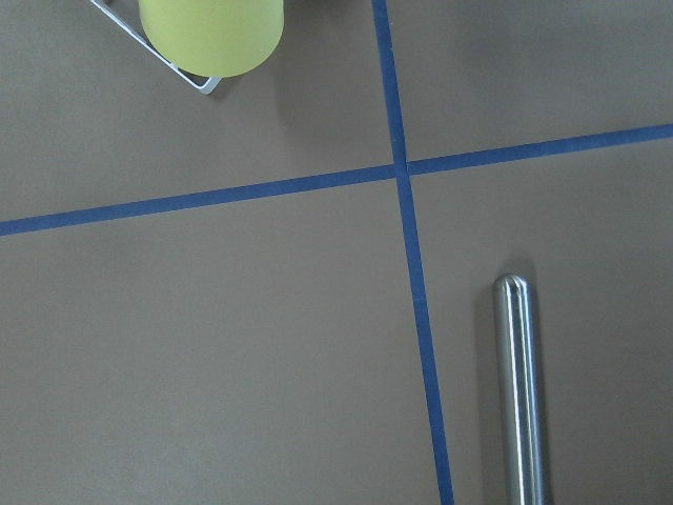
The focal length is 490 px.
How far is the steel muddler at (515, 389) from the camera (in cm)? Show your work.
Real size ≈ 2.7 cm
Edge pixels: (501, 391), (538, 388)
Apparent size = √((538 - 501)² + (391 - 388)²) = 37 px
Distance = focal length · real size / apparent size = 490 · 2.7 / 37 = 35.8 cm
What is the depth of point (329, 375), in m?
0.356
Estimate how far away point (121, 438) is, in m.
0.361
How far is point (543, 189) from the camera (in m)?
0.346
